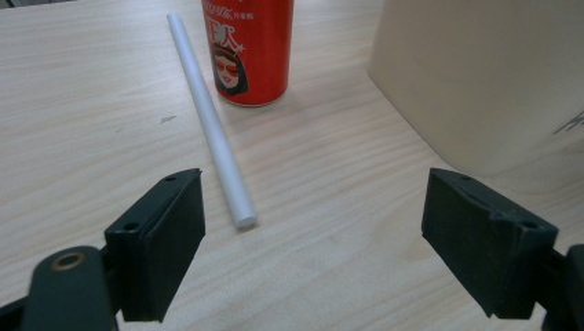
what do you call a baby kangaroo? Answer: a baby kangaroo is called a joey.
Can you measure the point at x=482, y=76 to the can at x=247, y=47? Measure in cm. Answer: 13.4 centimetres or so.
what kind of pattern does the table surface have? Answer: light wood grain
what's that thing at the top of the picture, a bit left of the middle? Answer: it's a red drink can.
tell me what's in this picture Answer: a black two-fingered gripper is over a light wooden table with a pale rod, a red drink can and part of a big cream-colored object on it.
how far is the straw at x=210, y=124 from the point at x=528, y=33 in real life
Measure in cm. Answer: Somewhere around 17.9 centimetres.
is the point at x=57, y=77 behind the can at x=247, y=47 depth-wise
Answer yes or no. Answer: Yes.
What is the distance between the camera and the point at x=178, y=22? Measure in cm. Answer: 27.5 centimetres.
